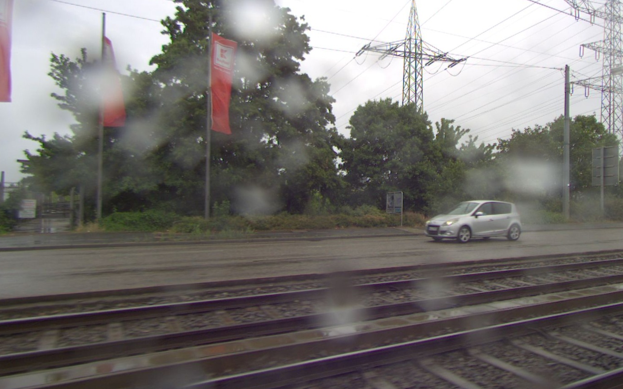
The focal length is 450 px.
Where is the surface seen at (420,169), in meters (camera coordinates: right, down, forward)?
(7.58, -1.66, 30.41)

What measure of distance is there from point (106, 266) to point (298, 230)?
40.3 feet

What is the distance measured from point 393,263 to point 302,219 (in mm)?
12494

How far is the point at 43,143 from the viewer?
1016 inches

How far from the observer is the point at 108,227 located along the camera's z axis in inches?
886

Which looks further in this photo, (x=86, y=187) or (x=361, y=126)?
(x=361, y=126)

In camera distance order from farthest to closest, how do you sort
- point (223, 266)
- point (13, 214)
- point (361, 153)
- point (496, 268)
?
point (361, 153)
point (13, 214)
point (223, 266)
point (496, 268)

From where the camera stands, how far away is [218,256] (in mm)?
12410

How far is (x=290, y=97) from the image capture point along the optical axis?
2723 centimetres

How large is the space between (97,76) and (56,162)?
16.0 ft

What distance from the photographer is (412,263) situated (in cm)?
940

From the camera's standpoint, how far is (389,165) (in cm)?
2883

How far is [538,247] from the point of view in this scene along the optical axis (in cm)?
1356

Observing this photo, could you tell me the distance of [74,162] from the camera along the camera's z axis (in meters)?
23.7

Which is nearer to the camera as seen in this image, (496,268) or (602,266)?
(496,268)

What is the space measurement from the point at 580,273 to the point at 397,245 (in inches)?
253

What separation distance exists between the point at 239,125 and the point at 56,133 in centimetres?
941

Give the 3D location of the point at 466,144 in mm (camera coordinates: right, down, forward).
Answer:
(13099, -4044, 36642)

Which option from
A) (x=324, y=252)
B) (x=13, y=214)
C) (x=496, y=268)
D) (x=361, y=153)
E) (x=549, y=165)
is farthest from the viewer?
(x=549, y=165)

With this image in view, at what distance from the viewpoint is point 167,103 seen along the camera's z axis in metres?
26.7

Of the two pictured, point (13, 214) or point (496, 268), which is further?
point (13, 214)

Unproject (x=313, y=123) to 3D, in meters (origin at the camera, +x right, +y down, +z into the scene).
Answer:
(0.15, -4.25, 28.05)

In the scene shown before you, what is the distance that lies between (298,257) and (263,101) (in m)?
15.8
